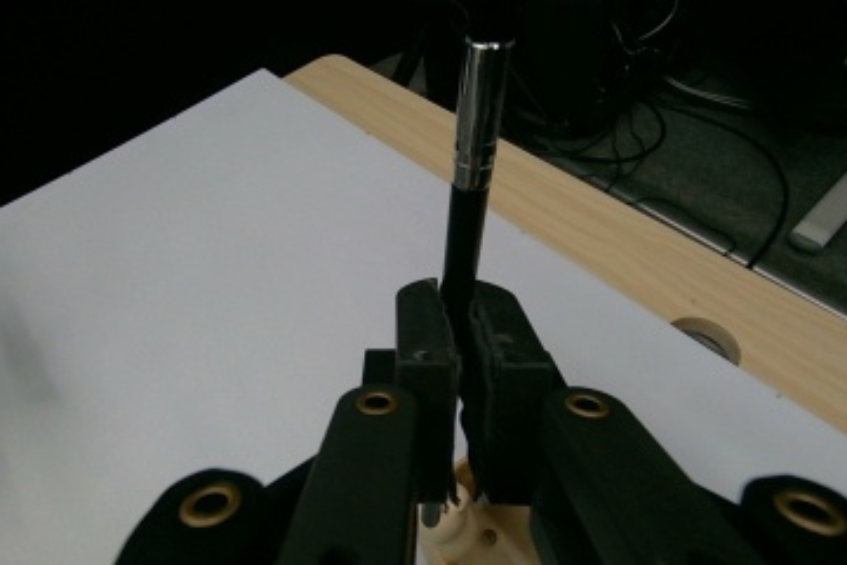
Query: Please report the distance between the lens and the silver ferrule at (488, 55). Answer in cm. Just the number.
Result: 7.1
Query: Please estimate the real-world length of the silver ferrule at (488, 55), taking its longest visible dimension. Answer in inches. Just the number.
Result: 0.9
